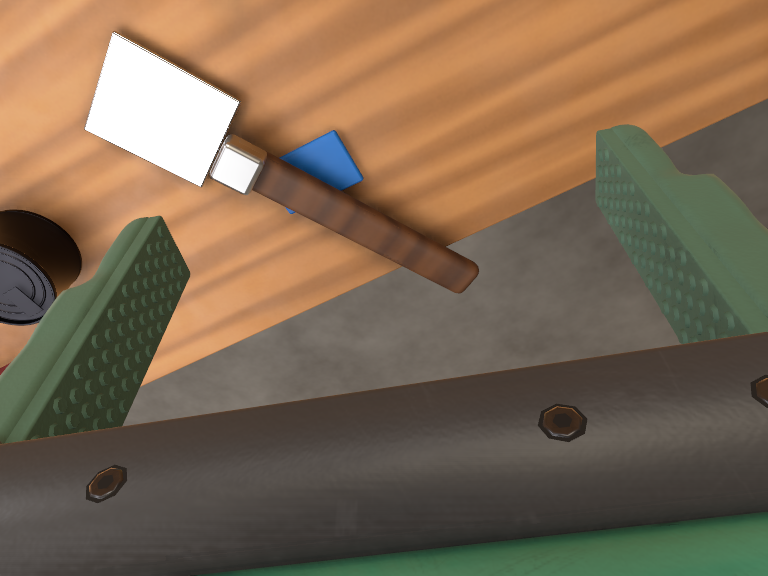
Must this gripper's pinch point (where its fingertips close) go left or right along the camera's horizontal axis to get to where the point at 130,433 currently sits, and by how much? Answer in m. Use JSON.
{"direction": "left", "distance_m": 0.029}

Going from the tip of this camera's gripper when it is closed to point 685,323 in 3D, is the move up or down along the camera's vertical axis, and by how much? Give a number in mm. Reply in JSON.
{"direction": "down", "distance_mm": 27}

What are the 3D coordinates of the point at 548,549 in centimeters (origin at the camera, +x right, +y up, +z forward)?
(1.4, -2.2, 4.9)

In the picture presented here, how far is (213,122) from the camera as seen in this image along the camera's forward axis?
0.367m

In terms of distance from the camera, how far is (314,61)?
35.0 cm

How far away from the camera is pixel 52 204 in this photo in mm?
412

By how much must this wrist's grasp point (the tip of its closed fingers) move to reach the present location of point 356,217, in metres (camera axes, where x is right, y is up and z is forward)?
(-0.017, 0.027, 0.243)

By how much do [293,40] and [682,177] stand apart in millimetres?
284

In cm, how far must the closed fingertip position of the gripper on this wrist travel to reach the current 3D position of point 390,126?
23.8

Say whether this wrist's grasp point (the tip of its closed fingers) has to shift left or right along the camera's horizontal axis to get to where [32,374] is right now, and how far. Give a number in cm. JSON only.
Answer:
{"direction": "left", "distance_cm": 6.2}

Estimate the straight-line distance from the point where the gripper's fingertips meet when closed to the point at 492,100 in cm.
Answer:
24.3

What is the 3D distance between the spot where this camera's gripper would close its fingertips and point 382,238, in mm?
253

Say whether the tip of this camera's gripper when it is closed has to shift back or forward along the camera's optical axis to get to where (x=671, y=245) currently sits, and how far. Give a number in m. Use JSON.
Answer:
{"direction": "back", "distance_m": 0.048}

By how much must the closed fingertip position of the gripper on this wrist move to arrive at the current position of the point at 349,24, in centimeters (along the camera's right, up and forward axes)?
(-1.8, 13.2, 18.6)

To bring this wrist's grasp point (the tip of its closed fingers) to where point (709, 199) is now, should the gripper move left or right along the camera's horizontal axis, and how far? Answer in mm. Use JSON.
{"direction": "right", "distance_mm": 61}

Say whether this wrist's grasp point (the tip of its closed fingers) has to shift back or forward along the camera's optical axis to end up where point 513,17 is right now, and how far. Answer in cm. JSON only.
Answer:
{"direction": "forward", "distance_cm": 18.2}

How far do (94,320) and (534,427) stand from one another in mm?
95

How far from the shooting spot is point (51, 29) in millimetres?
341

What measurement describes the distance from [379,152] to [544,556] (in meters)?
0.355

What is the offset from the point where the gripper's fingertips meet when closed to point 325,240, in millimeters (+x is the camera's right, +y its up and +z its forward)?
(-41, 14, 276)
